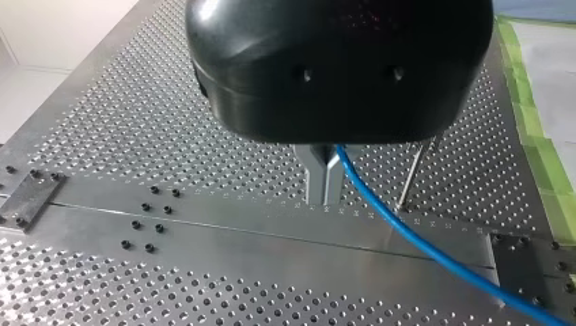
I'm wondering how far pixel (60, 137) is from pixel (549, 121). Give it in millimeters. Approx. 795 mm.
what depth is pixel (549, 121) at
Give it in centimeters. Approx. 70.1 cm.
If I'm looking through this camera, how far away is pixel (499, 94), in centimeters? Approx. 74.9 cm.
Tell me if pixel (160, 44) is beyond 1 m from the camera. No.
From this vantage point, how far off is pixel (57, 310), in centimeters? Approx. 44.9 cm.
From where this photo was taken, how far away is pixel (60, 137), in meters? Approx. 0.637 m.
